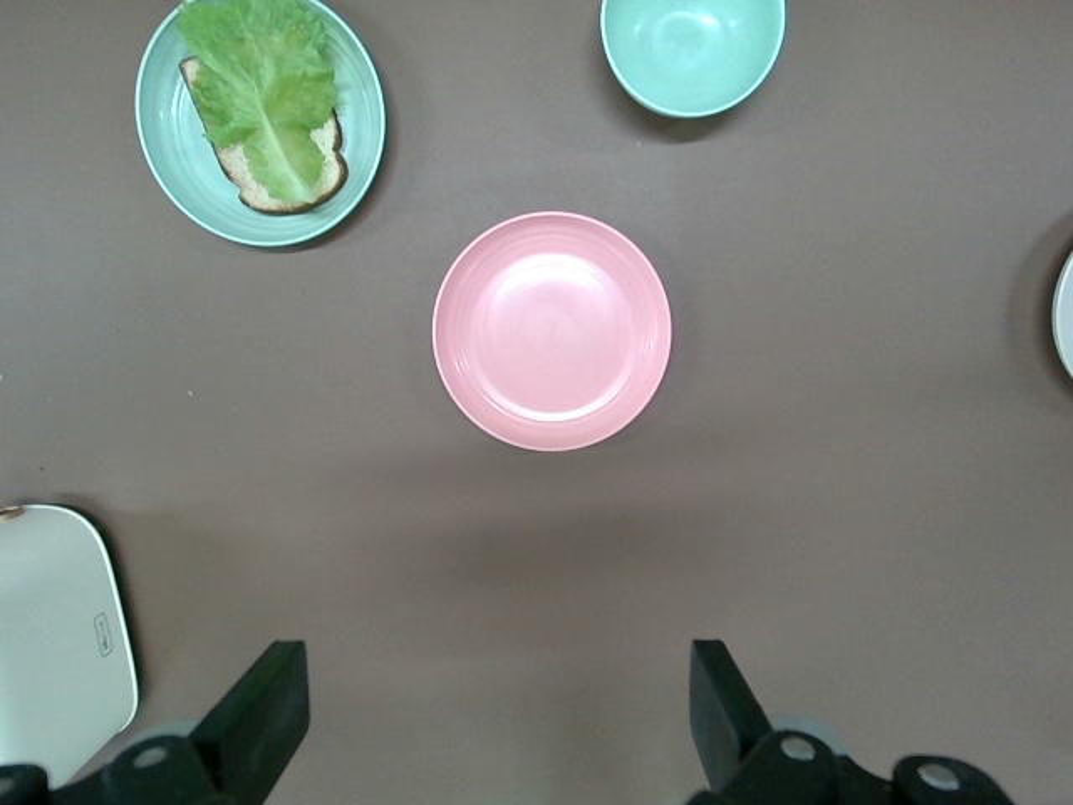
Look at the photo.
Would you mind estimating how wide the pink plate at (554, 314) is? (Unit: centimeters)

19.7

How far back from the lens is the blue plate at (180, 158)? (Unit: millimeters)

531

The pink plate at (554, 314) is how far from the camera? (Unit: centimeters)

55.8

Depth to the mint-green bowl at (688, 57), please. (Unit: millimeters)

518

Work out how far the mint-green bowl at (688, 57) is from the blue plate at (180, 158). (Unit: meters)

0.423

